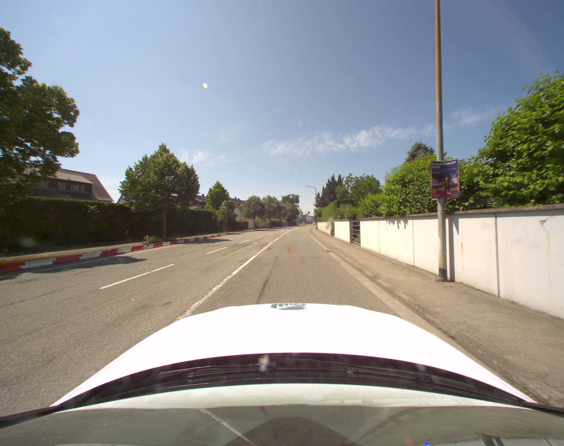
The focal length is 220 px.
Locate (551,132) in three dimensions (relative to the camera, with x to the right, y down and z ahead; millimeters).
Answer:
(3696, -1222, 2887)

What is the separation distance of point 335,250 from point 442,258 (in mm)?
5898

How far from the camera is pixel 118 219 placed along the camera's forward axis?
2044 cm

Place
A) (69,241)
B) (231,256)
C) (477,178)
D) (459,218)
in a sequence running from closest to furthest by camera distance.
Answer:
(477,178), (459,218), (231,256), (69,241)

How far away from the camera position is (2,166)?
9.73 m

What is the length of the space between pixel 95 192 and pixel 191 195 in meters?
29.5

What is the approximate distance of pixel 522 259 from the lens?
339 centimetres

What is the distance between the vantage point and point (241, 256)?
996 centimetres

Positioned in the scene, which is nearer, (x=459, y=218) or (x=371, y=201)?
(x=459, y=218)

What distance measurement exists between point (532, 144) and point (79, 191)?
49202 mm

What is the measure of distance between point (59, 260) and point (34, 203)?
958 cm

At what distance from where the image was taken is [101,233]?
1895 centimetres

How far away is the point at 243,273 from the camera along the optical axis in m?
6.75

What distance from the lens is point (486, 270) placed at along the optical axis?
13.2 feet

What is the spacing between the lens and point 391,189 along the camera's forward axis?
25.5 feet

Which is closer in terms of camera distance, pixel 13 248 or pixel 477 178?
pixel 477 178

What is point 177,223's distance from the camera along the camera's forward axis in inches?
1089

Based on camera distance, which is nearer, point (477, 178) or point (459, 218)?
point (477, 178)

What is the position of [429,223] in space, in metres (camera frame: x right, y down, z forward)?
(3.96, 0.02, 5.73)

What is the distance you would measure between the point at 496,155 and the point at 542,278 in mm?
2202

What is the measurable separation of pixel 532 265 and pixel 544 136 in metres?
1.90

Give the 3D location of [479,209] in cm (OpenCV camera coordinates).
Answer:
(379, -25, 408)

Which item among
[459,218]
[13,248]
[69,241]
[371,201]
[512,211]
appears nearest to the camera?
[512,211]
